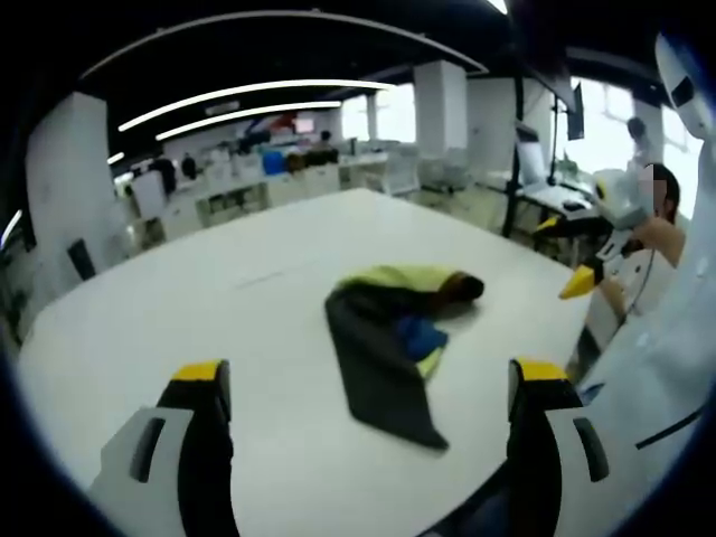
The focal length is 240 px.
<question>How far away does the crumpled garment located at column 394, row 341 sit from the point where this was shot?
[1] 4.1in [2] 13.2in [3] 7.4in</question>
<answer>[2]</answer>
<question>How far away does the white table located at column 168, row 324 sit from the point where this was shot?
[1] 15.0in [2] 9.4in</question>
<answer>[1]</answer>
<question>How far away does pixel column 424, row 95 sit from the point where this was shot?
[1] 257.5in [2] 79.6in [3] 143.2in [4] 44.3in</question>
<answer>[3]</answer>
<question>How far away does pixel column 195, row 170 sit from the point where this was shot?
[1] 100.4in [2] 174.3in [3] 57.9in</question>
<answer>[2]</answer>
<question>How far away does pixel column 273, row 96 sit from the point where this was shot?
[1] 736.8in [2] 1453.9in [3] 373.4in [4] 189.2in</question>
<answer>[4]</answer>
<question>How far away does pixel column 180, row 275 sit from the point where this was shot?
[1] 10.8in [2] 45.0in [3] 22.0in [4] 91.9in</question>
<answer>[3]</answer>
